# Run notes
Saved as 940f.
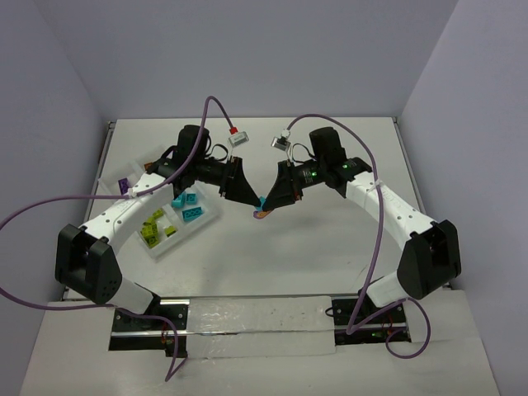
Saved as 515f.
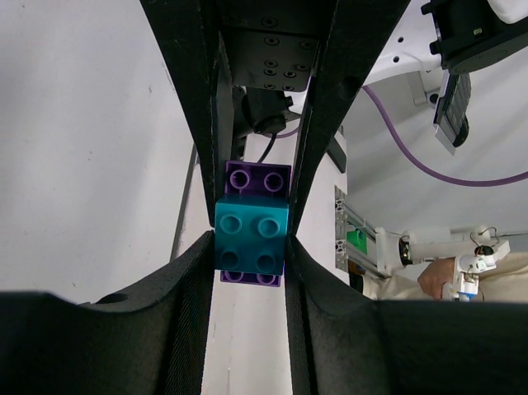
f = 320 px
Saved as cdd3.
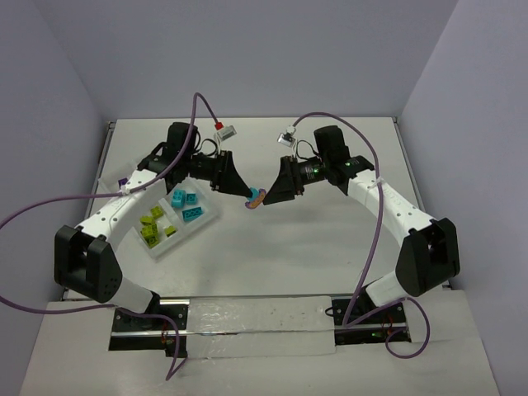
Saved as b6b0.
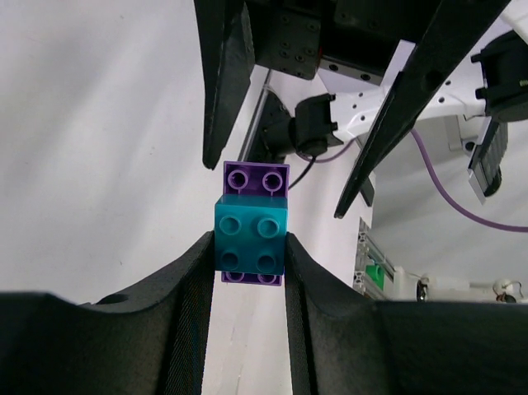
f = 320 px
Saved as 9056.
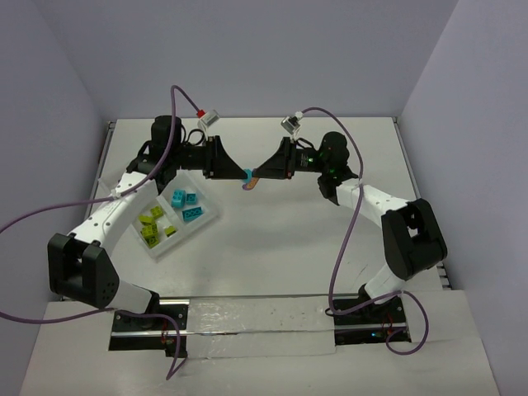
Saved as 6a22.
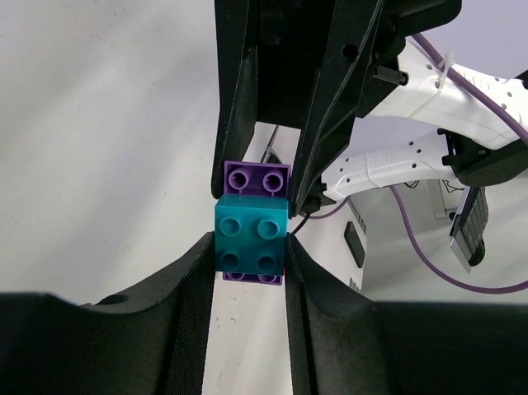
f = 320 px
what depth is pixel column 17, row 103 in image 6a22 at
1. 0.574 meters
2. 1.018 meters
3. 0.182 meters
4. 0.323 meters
4.
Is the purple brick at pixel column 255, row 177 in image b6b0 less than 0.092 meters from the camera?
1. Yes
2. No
2.
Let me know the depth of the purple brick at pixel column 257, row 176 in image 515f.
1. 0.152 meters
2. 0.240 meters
1.
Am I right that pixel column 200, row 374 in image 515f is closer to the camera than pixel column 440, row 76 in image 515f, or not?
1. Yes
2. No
1.
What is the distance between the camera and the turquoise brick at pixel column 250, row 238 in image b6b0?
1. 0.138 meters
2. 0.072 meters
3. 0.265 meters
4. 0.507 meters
1.
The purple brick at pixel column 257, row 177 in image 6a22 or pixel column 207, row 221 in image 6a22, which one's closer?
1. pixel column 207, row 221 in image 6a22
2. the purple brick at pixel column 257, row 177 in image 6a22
2.
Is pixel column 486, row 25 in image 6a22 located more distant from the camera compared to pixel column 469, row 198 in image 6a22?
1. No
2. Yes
1.
